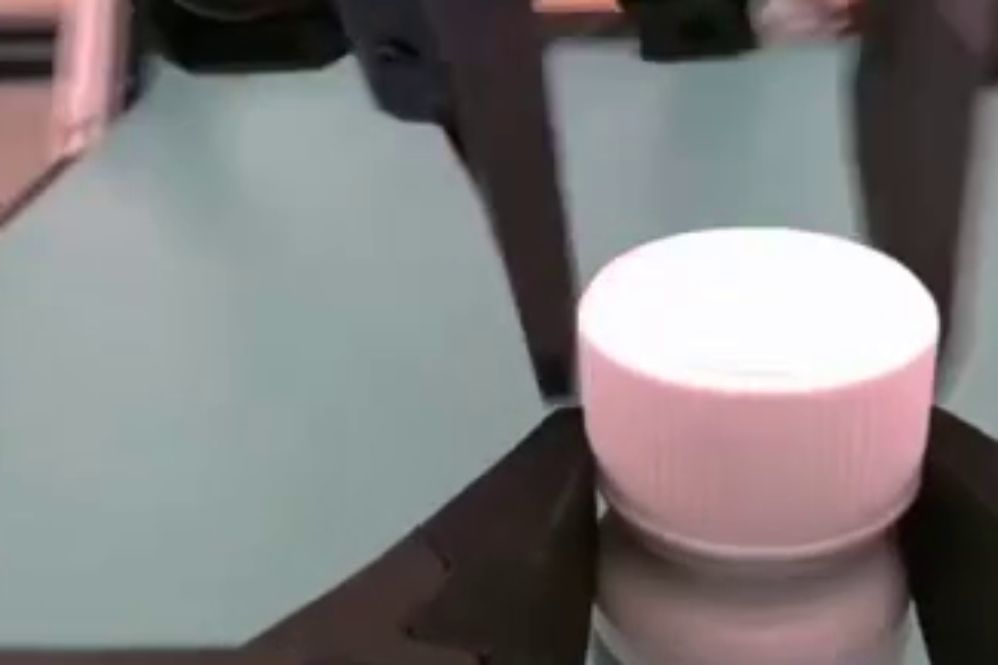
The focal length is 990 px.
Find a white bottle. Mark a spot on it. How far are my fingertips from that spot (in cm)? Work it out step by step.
Where the fingertips would meet: at (739, 443), depth ~ 10.9 cm
White bottle: at (757, 329), depth ~ 8.5 cm
Forward = object depth - fingertip depth = 8.5 - 10.9 = -2.4 cm
Right of the fingertips ~ -0.1 cm
Down from the fingertips ~ -1.4 cm
Total distance = sqrt(forward**2 + right**2 + down**2) = sqrt((-2.4)**2 + (-0.1)**2 + (-1.4)**2) = 2.8 cm
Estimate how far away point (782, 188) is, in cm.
48.4
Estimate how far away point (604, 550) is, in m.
0.094
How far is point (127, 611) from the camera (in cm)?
28.2
